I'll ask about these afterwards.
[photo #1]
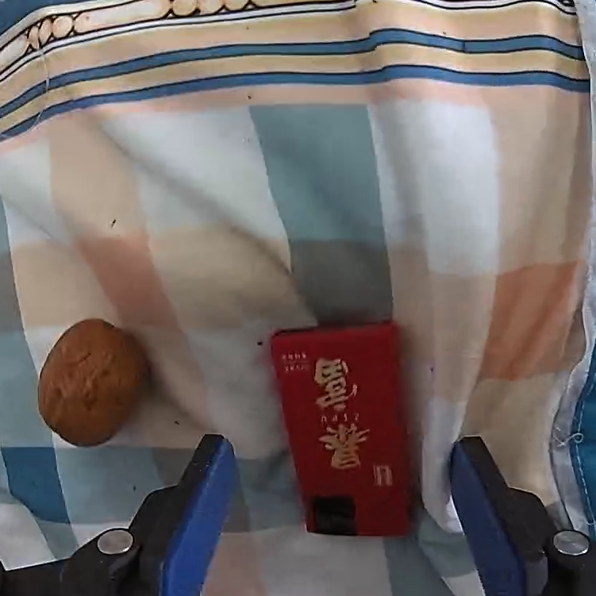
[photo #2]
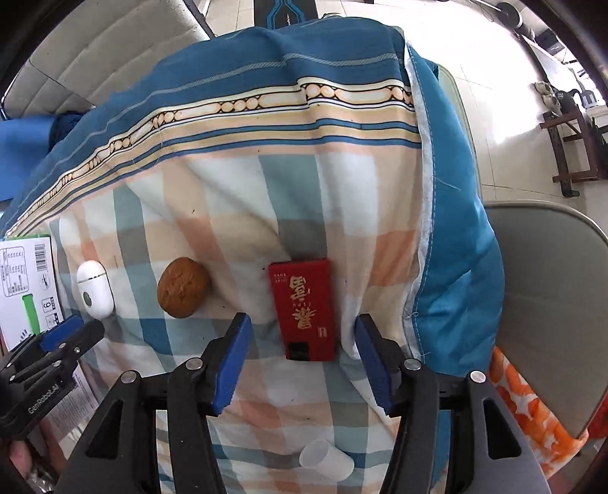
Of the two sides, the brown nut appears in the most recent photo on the left.
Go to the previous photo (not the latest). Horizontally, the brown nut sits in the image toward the left.
